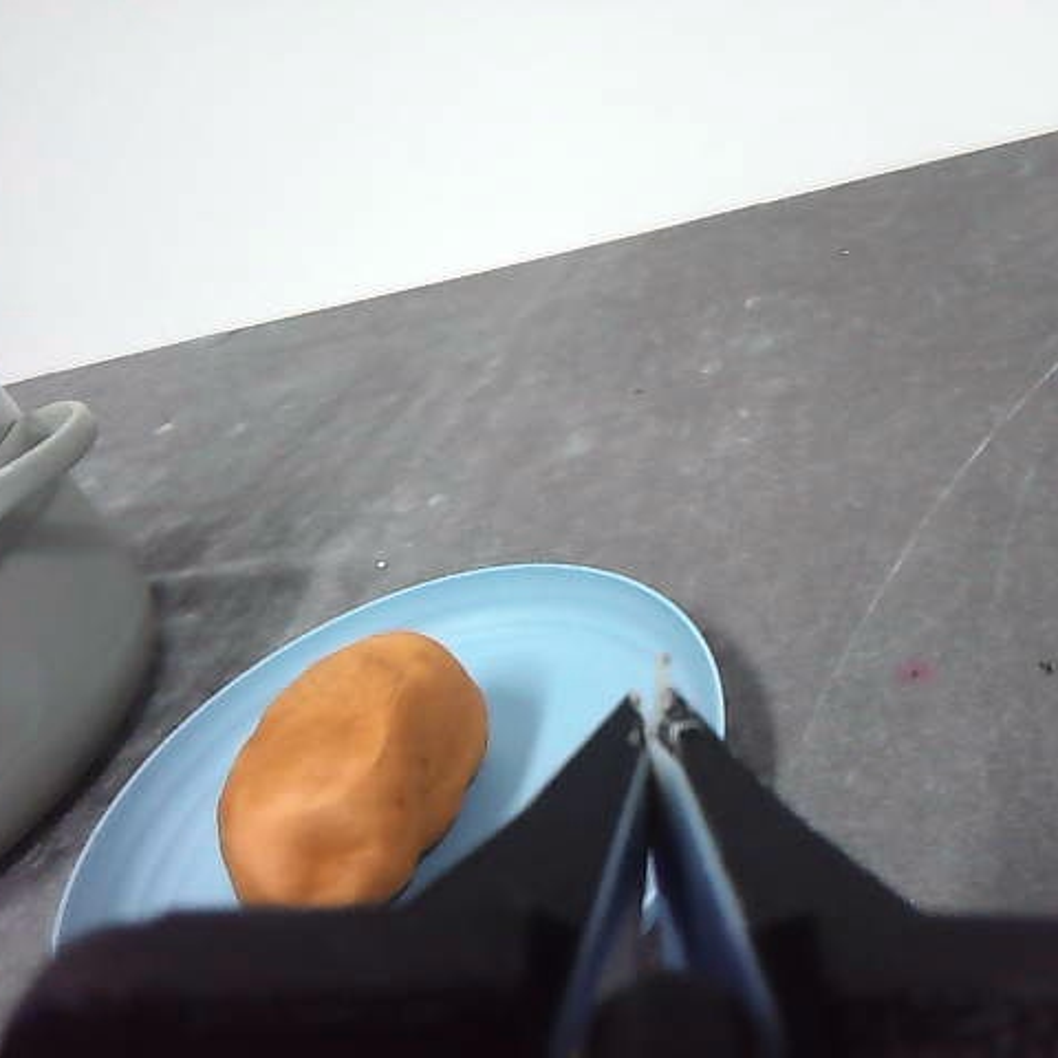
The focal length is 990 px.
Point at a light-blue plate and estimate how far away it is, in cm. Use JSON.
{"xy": [556, 640], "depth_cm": 35.4}
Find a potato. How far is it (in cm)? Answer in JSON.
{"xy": [355, 770], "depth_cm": 25.4}
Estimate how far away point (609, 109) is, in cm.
72.1
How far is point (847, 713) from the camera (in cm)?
29.5
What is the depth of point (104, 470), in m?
0.65
